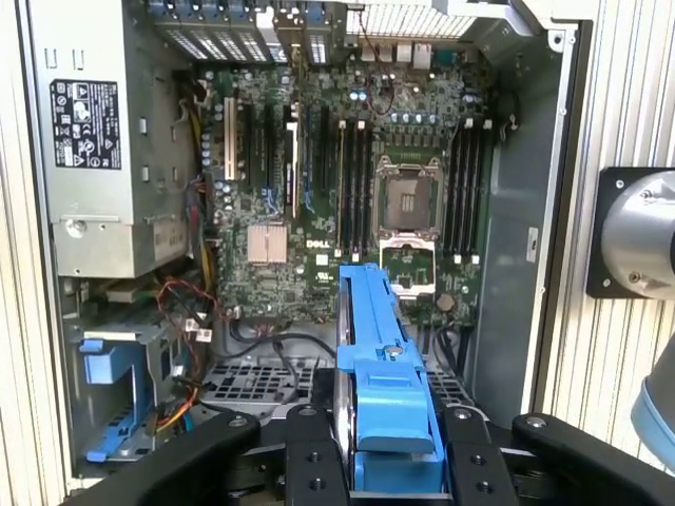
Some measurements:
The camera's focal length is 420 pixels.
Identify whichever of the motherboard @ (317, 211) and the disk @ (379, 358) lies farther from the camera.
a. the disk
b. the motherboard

b

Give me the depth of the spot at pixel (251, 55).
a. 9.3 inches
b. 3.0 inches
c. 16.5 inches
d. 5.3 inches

c

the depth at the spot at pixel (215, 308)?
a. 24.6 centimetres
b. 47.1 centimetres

b

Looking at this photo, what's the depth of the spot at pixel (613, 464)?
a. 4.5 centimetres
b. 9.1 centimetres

b

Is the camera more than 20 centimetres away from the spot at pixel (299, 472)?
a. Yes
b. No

b

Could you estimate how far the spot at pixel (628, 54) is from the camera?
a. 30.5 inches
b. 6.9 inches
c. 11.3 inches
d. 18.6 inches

d

